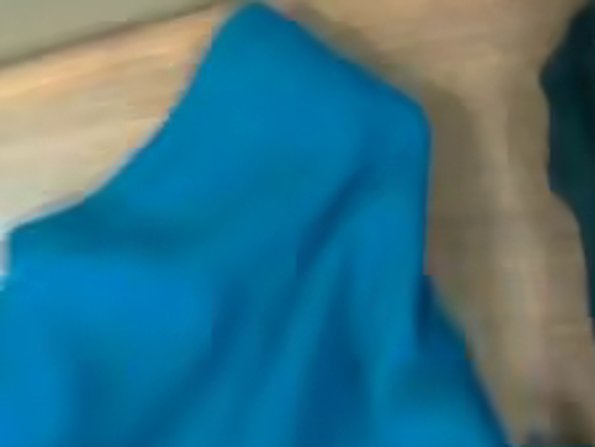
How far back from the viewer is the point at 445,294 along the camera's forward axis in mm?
317

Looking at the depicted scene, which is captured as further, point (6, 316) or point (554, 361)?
point (6, 316)

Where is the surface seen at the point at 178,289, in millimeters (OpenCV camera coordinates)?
(-47, 26, 334)

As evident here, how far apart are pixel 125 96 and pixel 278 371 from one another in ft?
0.428

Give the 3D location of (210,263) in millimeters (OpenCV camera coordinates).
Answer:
(-34, 15, 334)

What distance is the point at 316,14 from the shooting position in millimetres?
345

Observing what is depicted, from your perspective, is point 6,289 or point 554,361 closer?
point 554,361

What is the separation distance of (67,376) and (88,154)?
0.304 feet

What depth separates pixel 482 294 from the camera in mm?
314

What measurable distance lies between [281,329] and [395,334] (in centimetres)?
4.1

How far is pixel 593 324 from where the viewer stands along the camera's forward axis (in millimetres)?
295

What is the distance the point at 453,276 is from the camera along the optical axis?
31.7 cm

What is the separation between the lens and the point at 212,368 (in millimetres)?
327

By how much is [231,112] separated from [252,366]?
98mm

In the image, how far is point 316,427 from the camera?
12.39 inches

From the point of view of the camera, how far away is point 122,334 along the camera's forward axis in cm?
33.7

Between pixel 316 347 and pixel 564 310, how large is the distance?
0.082 metres

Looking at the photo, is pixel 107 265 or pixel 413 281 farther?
pixel 107 265

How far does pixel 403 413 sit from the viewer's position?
1.009 feet

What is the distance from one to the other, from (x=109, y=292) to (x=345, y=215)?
98 mm

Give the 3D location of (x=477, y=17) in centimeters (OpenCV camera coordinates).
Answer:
(6.4, -7.6, 33.0)
